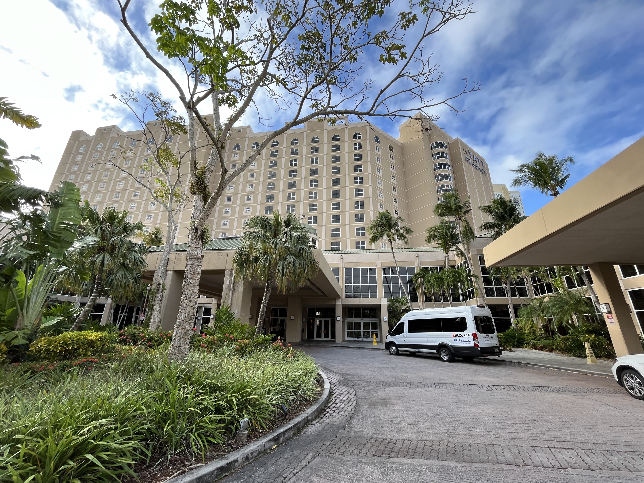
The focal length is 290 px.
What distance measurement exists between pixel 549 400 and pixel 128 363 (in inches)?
354

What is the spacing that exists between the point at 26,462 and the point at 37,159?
8.39 meters

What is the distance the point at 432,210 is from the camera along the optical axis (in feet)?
151

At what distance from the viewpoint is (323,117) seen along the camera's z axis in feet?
29.7

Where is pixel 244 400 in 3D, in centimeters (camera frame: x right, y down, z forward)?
(-120, 247, 443)

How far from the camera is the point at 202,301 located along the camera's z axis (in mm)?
34281

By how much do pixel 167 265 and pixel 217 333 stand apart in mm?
6355

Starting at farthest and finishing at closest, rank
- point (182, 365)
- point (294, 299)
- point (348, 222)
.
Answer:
point (348, 222) → point (294, 299) → point (182, 365)

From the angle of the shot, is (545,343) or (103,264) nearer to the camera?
(103,264)

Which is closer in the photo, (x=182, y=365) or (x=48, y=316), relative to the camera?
(x=182, y=365)

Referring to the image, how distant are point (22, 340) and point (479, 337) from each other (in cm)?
1548

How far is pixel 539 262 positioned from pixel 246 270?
12784 millimetres

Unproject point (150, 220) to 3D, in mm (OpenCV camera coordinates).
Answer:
(-29592, -3711, 49312)

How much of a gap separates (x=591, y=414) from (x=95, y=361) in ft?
33.8

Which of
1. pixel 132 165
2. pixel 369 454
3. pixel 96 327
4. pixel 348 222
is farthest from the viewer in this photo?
pixel 132 165

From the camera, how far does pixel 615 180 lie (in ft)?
20.5

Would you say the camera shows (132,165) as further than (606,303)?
Yes

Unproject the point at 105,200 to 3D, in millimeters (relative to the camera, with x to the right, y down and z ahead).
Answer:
(-39564, -7474, 52281)

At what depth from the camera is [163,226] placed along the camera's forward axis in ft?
159

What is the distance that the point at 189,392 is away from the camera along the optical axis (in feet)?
13.2

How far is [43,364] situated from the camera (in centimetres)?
613

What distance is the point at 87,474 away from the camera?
8.25 feet

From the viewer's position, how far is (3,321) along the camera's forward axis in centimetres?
740
